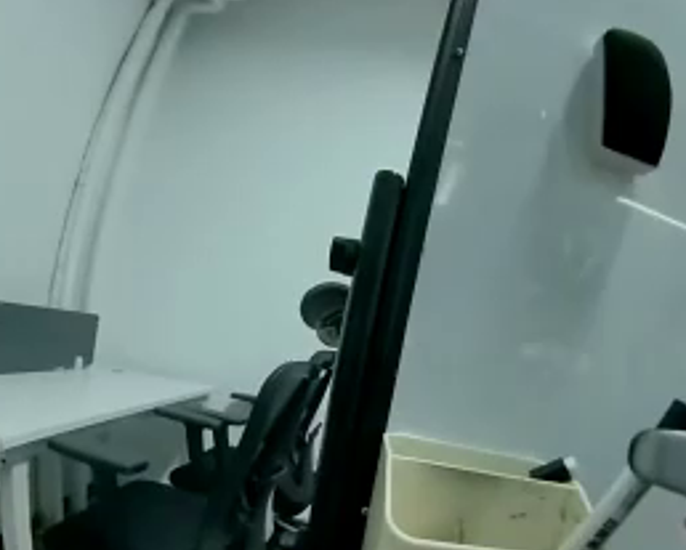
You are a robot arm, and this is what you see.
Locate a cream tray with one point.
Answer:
(471, 514)
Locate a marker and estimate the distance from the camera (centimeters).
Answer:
(612, 503), 14.2 cm
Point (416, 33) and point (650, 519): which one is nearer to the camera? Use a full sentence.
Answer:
Of point (416, 33) and point (650, 519), the camera is closer to point (650, 519).
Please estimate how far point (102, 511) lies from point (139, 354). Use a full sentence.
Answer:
The vector from point (102, 511) to point (139, 354) has a length of 114.7 cm.
